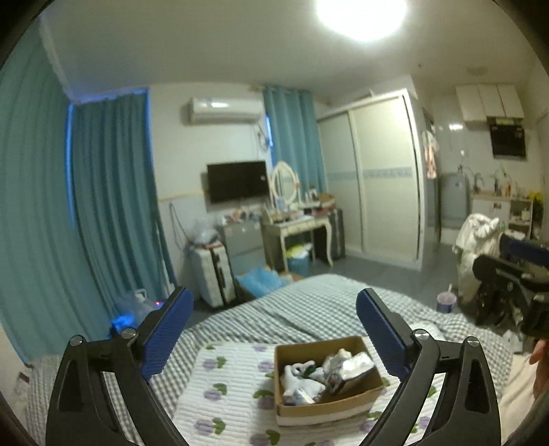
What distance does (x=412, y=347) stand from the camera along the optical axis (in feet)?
0.20

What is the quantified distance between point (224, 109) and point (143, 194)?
1.27m

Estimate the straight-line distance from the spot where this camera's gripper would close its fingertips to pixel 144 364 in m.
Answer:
0.09

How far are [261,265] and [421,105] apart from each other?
2.90m

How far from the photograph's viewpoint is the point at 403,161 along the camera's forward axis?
75.93 inches

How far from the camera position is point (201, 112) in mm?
1897

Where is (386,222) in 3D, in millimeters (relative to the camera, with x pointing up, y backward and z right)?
(95, -2316, 1403)

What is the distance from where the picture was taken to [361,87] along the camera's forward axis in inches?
97.88

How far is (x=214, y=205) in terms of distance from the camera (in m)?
2.24

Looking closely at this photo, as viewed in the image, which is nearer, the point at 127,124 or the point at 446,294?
the point at 446,294

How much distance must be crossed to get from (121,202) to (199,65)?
1.62 m

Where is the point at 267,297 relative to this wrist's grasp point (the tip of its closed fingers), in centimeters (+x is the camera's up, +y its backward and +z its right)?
(-24.7, -73.7, -2.0)

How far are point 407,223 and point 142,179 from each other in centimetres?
292.6

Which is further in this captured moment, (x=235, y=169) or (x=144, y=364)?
(x=235, y=169)

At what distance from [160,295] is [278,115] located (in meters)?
2.64

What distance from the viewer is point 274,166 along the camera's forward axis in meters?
2.58

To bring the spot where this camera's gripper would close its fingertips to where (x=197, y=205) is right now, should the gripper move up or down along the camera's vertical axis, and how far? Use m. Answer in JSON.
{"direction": "up", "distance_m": 0.303}

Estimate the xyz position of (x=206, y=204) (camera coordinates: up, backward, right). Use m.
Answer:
(0.283, -2.196, -0.700)

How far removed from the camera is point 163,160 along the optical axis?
1.92 m

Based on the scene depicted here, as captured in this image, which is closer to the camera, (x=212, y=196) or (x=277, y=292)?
(x=277, y=292)

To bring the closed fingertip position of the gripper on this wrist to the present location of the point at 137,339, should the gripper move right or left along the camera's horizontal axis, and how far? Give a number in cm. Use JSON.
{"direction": "left", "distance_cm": 5.6}

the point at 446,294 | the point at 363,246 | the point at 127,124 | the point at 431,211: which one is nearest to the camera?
the point at 446,294

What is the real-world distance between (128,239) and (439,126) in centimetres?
458.1

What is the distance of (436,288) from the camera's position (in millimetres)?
1605

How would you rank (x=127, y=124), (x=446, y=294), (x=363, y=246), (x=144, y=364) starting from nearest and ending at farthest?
(x=144, y=364)
(x=446, y=294)
(x=127, y=124)
(x=363, y=246)

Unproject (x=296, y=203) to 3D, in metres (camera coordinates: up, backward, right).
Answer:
(0.339, -2.676, 0.311)

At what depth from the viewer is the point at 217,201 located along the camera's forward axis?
2.21 m
